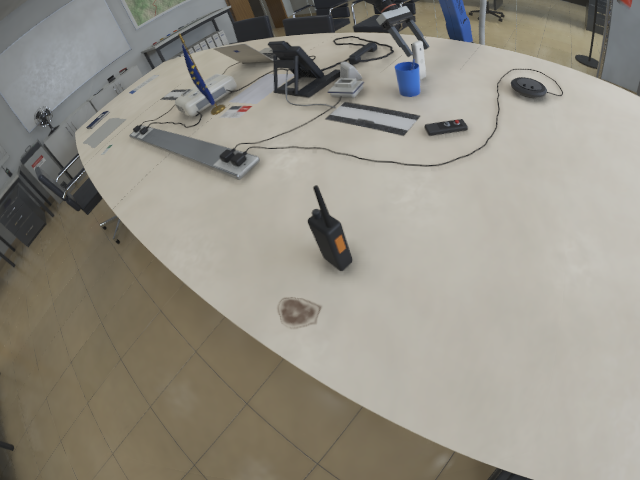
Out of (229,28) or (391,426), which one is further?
(229,28)

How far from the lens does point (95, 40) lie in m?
2.888

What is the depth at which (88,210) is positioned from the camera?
1.830 m

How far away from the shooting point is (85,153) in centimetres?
165.4

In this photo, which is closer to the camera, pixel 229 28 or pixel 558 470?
pixel 558 470

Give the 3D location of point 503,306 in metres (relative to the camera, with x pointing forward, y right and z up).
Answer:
(0.474, 0.321, -0.117)

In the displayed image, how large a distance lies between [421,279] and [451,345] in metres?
0.137

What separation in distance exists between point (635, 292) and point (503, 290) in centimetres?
31.1

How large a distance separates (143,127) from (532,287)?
1695mm

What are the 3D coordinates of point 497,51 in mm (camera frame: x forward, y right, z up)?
(1052, 786, 835)

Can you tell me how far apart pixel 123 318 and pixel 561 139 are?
2.305 metres

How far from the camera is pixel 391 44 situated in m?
1.285

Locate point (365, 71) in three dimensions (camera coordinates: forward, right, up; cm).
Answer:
(113.7, 18.5, 68.6)

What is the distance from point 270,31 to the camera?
6.820 ft

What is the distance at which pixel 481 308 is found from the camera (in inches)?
19.12

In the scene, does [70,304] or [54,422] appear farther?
[70,304]

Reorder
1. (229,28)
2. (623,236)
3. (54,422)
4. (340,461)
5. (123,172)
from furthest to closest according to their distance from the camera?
(229,28) → (54,422) → (123,172) → (340,461) → (623,236)

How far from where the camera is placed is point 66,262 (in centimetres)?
226.8

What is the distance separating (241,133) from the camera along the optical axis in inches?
41.76

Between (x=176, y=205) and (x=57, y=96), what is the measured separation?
406.3cm

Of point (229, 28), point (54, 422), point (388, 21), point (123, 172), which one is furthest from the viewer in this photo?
point (229, 28)

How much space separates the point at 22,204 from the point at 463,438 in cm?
455.0

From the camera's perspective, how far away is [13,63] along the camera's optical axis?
2.106 m
